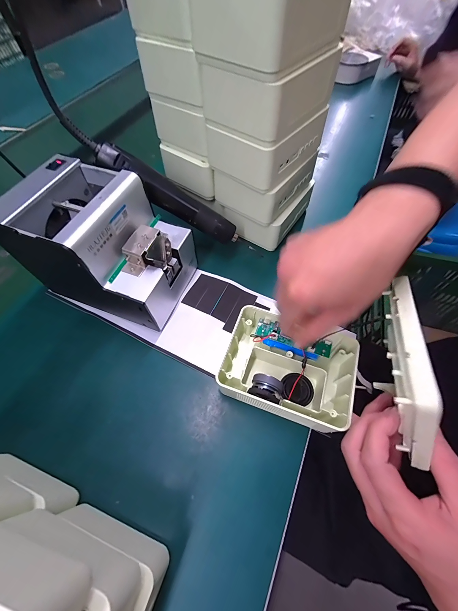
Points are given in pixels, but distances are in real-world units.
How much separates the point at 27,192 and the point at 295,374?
368mm

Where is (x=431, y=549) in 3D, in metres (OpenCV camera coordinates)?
(0.133, 0.161, 0.165)

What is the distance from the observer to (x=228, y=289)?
0.379 meters

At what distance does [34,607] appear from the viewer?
4.23 inches

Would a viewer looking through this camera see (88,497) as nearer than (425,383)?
No

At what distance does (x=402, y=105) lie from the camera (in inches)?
46.83

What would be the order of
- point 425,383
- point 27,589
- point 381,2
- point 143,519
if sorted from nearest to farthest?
1. point 27,589
2. point 425,383
3. point 143,519
4. point 381,2

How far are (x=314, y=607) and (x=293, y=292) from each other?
38.54 inches

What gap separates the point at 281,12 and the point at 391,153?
0.769m

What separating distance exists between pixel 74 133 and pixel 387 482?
1.464 feet

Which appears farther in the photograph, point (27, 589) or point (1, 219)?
point (1, 219)

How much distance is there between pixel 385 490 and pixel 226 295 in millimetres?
270

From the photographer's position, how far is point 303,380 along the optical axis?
0.995 feet

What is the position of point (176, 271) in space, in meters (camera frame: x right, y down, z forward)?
(-0.069, -0.044, 0.333)

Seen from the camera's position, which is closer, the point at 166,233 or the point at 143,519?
the point at 143,519

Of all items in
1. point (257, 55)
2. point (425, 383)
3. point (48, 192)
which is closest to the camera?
point (425, 383)

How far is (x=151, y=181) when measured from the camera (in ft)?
1.067

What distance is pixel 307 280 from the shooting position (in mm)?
202

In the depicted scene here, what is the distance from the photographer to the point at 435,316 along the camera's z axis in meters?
1.003

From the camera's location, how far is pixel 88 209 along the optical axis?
0.259 meters

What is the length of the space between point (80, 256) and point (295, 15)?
0.279 meters

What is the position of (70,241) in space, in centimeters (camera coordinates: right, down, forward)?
(-15.1, -6.1, 23.9)

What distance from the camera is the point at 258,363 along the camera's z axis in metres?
0.324
